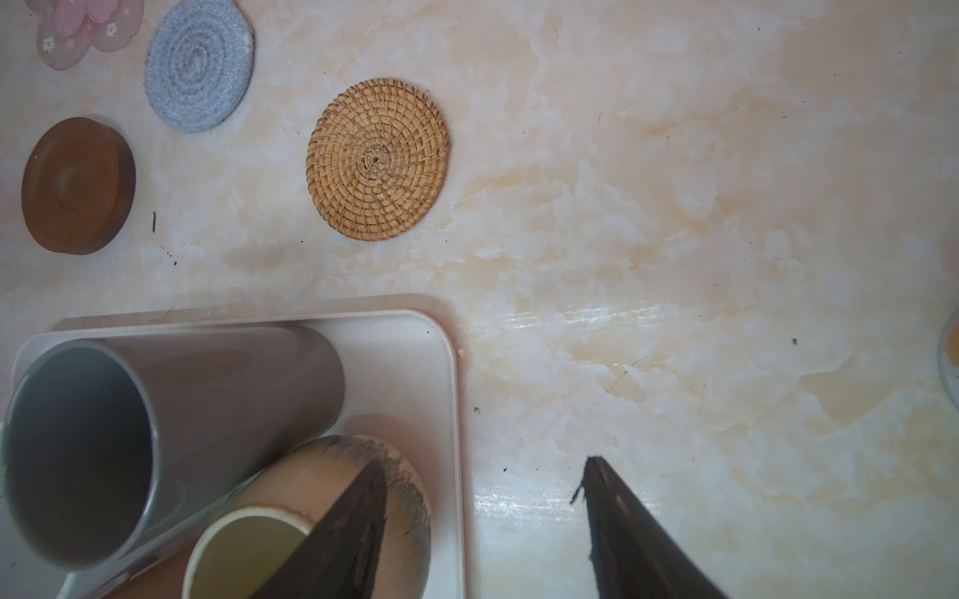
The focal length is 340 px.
(1) How far sideways must you move the gripper to be aligned with the rattan round at x=377, y=157?
Solution: Left: 0.071m
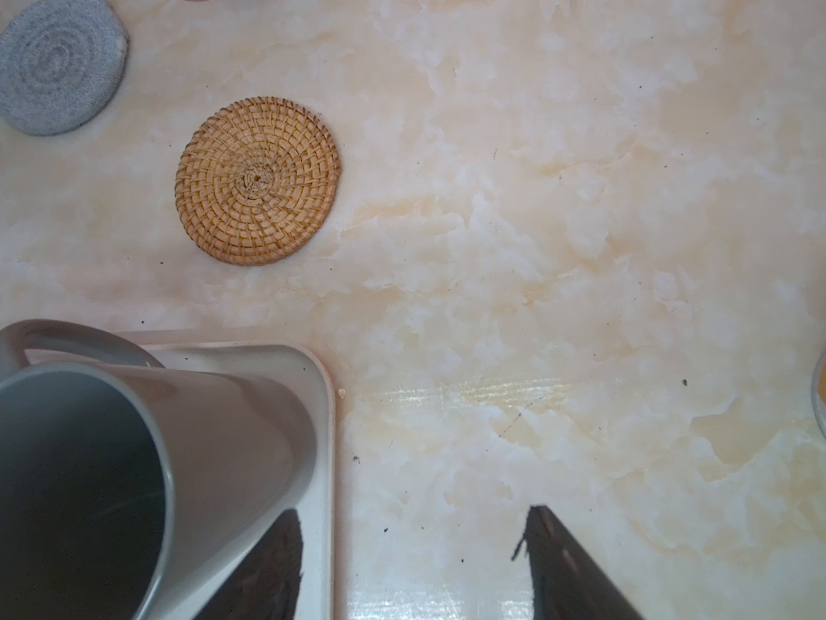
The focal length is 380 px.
(2) How far sideways must you move the gripper to be aligned with the blue-grey coaster at x=56, y=71?
Solution: Left: 0.249m
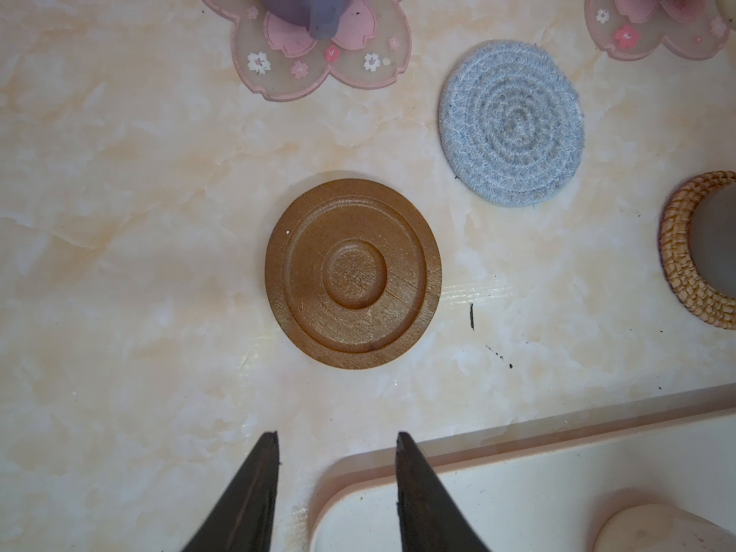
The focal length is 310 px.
(3) How far sideways must you move the gripper to be aligned with the rattan coaster at x=677, y=282?
Solution: Right: 0.244m
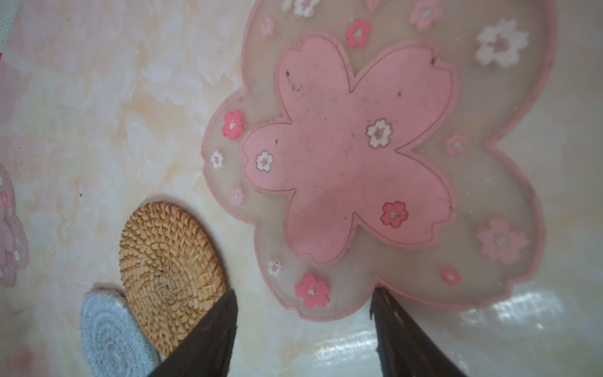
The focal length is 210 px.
(4) How far sideways must you move the gripper to be aligned with the pink flower coaster at x=342, y=156?
Solution: Right: 0.019m
